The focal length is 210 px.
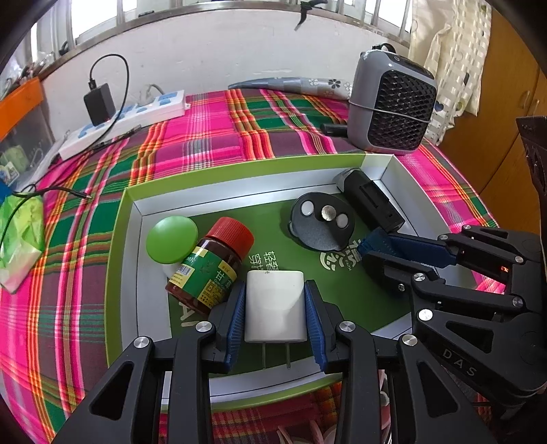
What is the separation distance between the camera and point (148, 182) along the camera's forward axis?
13.2 centimetres

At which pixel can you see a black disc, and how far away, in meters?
(321, 222), 0.140 meters

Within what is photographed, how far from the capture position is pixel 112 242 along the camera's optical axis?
103mm

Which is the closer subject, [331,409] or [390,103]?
[331,409]

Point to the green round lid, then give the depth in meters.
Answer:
(172, 239), 0.110 meters

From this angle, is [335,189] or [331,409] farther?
[335,189]

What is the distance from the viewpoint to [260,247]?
0.477 feet

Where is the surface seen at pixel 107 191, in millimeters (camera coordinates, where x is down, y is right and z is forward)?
(-43, -176, 171)

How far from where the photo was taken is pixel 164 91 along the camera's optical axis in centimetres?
37.4

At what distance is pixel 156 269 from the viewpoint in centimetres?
13.0

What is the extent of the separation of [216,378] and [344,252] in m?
0.120

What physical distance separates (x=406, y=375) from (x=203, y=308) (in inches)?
3.73

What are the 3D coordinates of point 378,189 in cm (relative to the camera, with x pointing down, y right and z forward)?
(-3.6, 8.7, 15.6)

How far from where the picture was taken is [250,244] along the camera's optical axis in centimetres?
12.7

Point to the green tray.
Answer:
[239,162]

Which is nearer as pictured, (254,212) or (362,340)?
(362,340)

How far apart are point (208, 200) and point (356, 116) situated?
181 mm

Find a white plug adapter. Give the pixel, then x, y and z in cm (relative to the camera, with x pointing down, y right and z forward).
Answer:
(274, 307), at (3.9, 0.1, 10.4)

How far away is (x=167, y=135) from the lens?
0.235 metres

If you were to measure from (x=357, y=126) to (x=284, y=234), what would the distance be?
0.515 feet

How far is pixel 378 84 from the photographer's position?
154 millimetres
